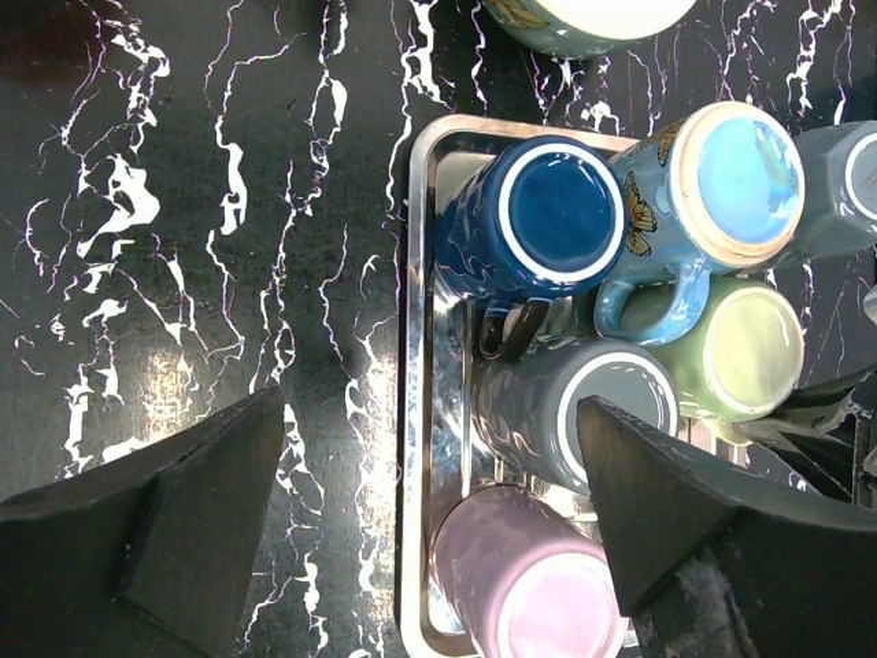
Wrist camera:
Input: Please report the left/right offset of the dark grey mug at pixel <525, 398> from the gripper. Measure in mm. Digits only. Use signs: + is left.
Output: -46
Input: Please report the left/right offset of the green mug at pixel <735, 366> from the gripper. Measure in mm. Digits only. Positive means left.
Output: -163
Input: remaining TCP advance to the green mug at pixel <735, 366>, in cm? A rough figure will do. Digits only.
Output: 9
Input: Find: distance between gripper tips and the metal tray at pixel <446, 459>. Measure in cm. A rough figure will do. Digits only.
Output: 20
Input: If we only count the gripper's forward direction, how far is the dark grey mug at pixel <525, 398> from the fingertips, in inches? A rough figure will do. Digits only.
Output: 3
